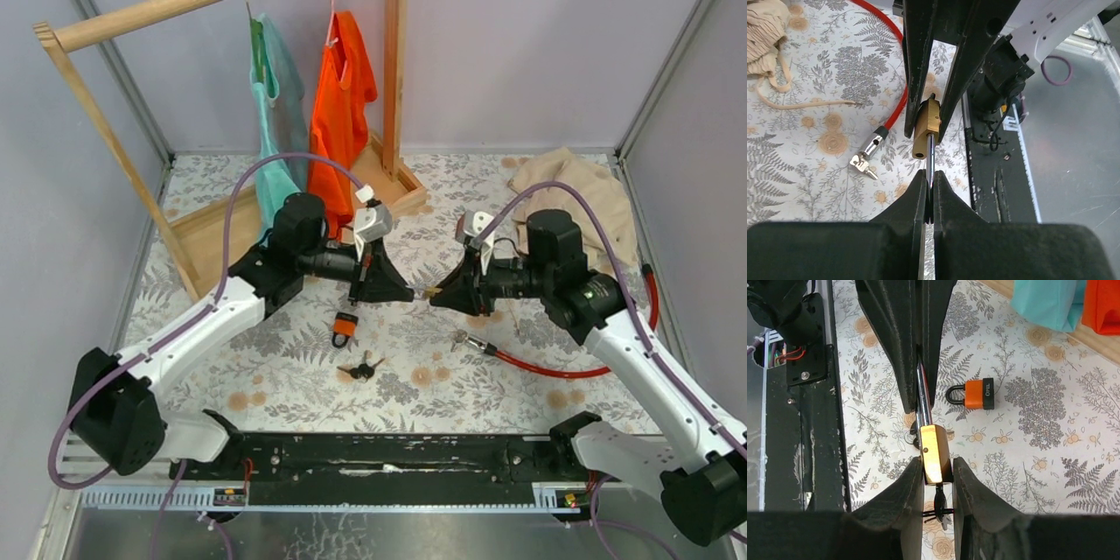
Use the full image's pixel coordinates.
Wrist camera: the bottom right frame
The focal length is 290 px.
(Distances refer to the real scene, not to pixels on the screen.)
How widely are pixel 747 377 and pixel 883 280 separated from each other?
0.501m

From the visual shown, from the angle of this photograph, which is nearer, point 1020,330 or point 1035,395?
point 1035,395

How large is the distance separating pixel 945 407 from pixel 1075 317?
225 mm

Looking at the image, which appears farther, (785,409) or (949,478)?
(785,409)

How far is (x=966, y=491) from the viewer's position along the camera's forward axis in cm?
9.5

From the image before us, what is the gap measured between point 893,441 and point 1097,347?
0.339m

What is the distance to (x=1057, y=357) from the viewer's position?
443 millimetres

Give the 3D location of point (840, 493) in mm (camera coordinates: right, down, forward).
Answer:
(-132, 104, 407)

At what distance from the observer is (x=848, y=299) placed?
558 millimetres

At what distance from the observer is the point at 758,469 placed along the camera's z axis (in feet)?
1.438

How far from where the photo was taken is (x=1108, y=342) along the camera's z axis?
406mm

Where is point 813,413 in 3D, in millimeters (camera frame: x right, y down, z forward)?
(-194, -11, 467)

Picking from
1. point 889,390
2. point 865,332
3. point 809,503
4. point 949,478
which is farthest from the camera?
point 865,332

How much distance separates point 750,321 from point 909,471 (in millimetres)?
610

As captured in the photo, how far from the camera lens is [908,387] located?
14.5cm

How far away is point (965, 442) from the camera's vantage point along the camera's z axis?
1.348ft

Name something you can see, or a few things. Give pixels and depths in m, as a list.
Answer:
- small orange padlock (975,393): 0.417 m

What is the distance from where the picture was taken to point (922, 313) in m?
0.131
